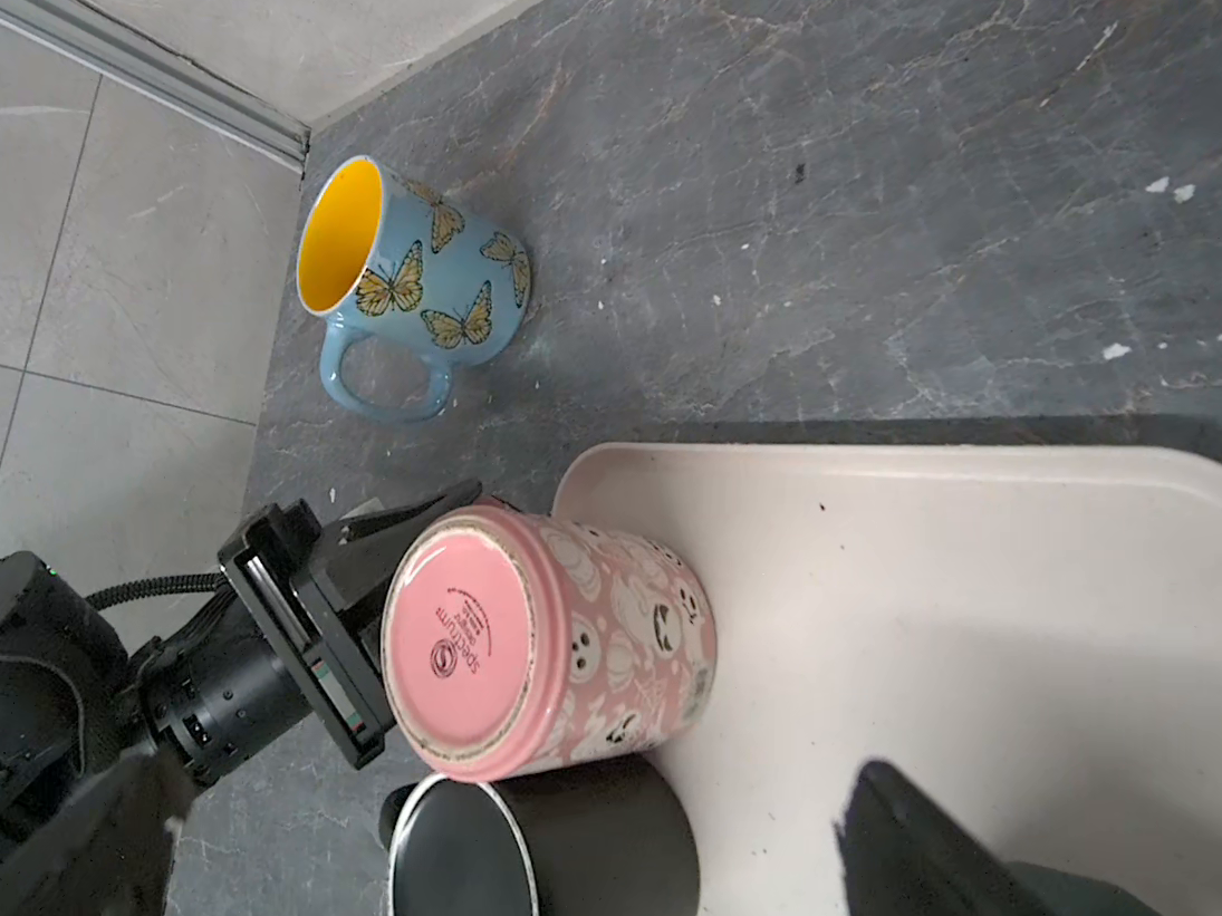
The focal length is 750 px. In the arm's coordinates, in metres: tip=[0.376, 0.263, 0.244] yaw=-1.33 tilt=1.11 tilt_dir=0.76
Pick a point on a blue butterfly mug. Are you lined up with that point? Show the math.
Blue butterfly mug: pixel (410, 275)
Where the gripper would land if it went straight down: (997, 745)
Offset right in the image ≈ -0.202 m
Offset up in the image ≈ 0.210 m
Image right, in the arm's axes = (cos(yaw), sin(yaw)) = (cos(-1.33), sin(-1.33)) = (0.238, -0.971)
Image up, in the arm's axes = (-sin(yaw), cos(yaw)) = (0.971, 0.238)
Move = offset right · image right + offset up · image up = -0.202 · (0.238, -0.971) + 0.210 · (0.971, 0.238) = (0.156, 0.246) m
New position = tip + move = (0.376, 0.263) + (0.156, 0.246) = (0.532, 0.509) m
Length of the move = √(0.156² + 0.246²) = 0.291 m
Lined up (within 0.02 m)? 0.291 ≥ 0.02, so no
